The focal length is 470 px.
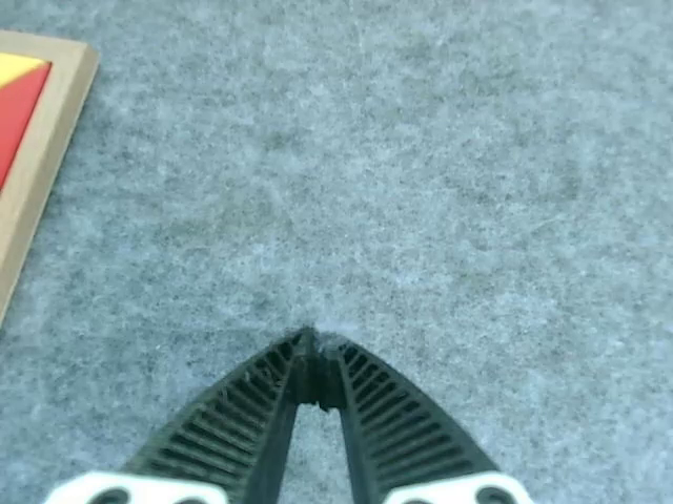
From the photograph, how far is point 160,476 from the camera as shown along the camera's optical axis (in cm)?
8.1

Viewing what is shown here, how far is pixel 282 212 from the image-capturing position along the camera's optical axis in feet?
0.52

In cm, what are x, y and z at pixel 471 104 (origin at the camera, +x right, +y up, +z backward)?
(4.4, 5.3, -16.8)

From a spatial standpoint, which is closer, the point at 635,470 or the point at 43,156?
the point at 635,470

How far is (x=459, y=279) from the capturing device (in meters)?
0.15

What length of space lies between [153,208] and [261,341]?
0.193 feet

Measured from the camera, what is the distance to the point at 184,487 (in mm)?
78

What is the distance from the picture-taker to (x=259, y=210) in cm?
15.8

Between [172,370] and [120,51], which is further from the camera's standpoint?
[120,51]

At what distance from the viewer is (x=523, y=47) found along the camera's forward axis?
0.571ft

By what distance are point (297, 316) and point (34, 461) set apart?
0.286 ft

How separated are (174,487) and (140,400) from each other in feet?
0.24

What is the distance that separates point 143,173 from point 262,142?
42 millimetres

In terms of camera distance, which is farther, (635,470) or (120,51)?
(120,51)

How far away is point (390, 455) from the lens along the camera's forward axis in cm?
8.5

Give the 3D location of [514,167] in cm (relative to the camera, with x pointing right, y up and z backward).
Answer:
(5.7, 2.9, -16.1)

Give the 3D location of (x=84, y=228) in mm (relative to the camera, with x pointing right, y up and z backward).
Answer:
(-87, 8, -158)

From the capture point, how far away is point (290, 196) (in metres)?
0.16

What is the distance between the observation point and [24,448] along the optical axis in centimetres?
14.0

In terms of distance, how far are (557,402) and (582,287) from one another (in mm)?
37

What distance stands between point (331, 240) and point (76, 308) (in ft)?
0.27
